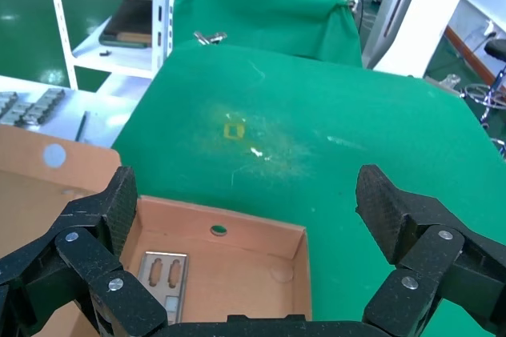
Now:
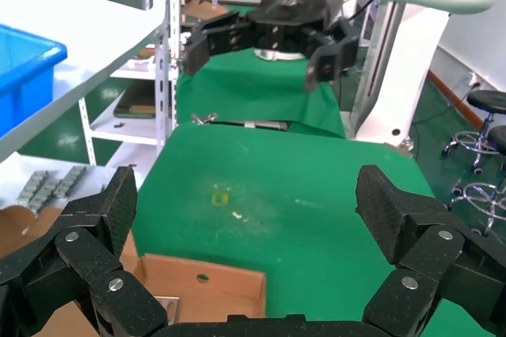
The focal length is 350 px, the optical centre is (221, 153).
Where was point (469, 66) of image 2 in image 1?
[487, 14]
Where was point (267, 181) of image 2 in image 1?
[291, 113]
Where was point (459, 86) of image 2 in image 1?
[472, 36]
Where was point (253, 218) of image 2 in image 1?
[277, 156]
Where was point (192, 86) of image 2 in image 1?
[192, 7]
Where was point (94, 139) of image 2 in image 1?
[76, 68]
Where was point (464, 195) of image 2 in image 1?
hidden
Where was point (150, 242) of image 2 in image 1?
[146, 179]
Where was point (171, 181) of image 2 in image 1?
[172, 107]
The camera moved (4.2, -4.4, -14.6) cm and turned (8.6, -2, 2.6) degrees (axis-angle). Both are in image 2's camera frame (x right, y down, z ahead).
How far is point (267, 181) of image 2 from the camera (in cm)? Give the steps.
Same point in image 1: (291, 113)
Lens distortion: small
Corrected for the turn = (291, 113) rotated by (-8.6, 2, -2.6) degrees = (303, 162)
Parallax in x = 303 - 267 = 36 px
Pixels from centre = 303 - 221 = 82 px
Depth = (focal length * move right - pixels from centre * move ahead) / parallax = (350 * 4.2 - 82 * (-14.6)) / 36 = (1470 - (-1197.2)) / 36 = 2667.2 / 36 = 74.1 cm
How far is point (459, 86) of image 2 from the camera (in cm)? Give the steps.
Same point in image 1: (472, 36)
Lens distortion: small
Corrected for the turn = (472, 36) rotated by (-8.6, 2, -2.6) degrees = (476, 79)
Parallax in x = 476 - 459 = 17 px
Pixels from centre = 476 - 221 = 255 px
Depth = (focal length * move right - pixels from centre * move ahead) / parallax = (350 * 4.2 - 255 * (-14.6)) / 17 = (1470 - (-3723)) / 17 = 5193 / 17 = 305.5 cm
